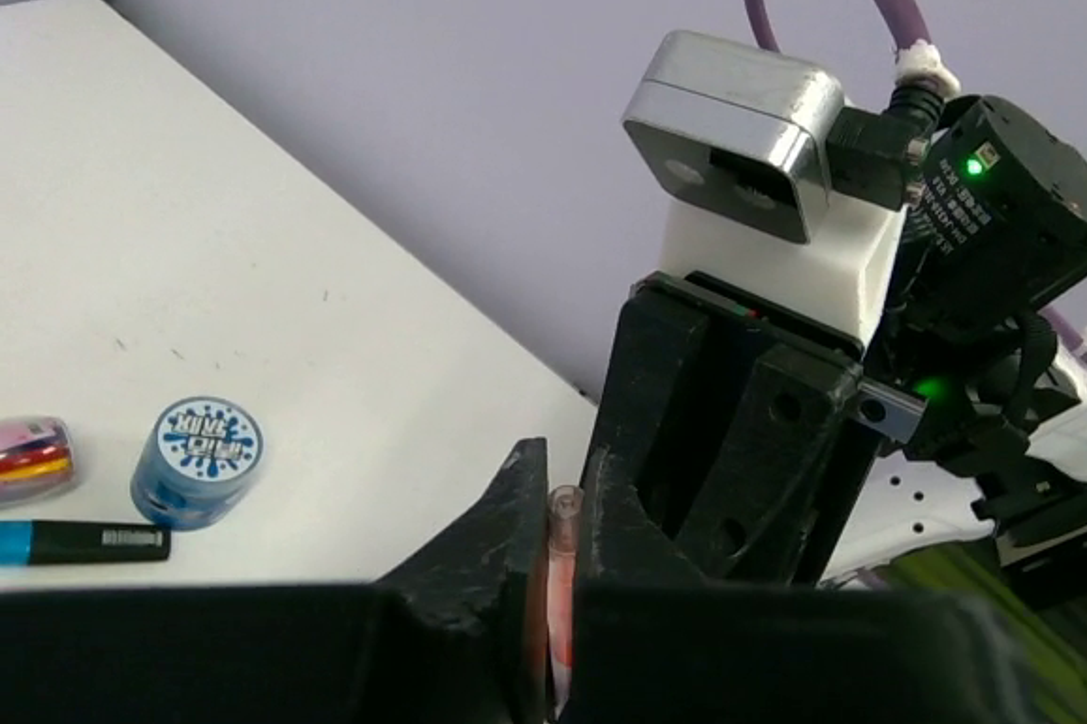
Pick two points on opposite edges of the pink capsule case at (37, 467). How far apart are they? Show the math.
True size ≈ 4.5 cm
Edges: (37, 418), (37, 495)
Size in pixels = 495 − 418 = 77 px
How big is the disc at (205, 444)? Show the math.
True size ≈ 9.0 cm
Edges: (174, 529), (223, 398)
Size in pixels = √((223 − 174)² + (529 − 398)²) = 140 px
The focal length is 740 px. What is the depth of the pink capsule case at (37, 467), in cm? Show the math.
Depth = focal length × true size / size in pixels = 740 × 4.5 / 77 = 43.2 cm
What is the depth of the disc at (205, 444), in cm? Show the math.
Depth = focal length × true size / size in pixels = 740 × 9.0 / 140 = 47.6 cm
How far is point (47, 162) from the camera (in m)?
0.577
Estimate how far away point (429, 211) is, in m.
0.790
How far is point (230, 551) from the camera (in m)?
0.500
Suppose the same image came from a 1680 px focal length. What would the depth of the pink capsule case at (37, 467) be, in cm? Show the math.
Depth = focal length × true size / size in pixels = 1680 × 4.5 / 77 = 98.2 cm
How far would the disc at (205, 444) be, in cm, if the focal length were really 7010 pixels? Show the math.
Depth = focal length × true size / size in pixels = 7010 × 9.0 / 140 = 450.6 cm
